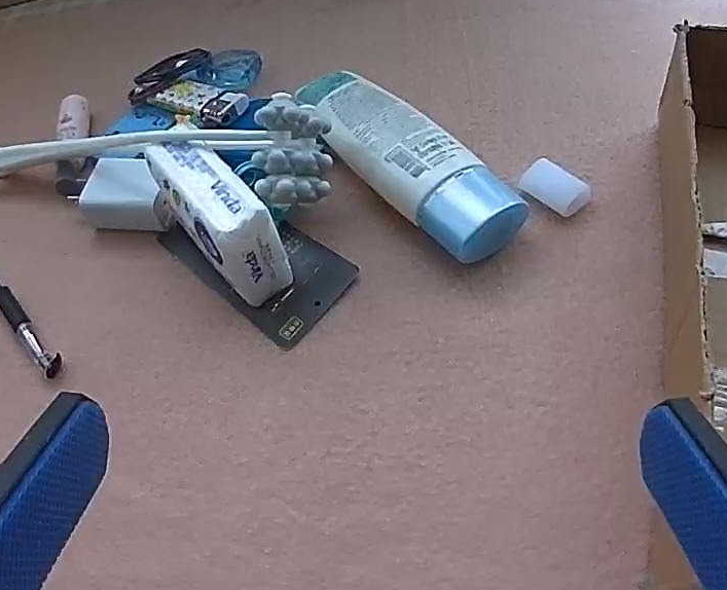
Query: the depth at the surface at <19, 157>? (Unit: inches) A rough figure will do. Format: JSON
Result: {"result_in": 14}
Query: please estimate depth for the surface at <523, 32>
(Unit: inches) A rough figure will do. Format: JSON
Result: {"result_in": 15}
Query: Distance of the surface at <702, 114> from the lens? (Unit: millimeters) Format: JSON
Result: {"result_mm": 312}
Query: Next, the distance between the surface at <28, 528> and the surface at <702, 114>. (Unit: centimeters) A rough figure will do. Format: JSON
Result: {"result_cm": 36}
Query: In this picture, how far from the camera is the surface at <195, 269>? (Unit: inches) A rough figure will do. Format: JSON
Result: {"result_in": 12}
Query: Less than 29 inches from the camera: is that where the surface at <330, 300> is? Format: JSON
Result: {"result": true}
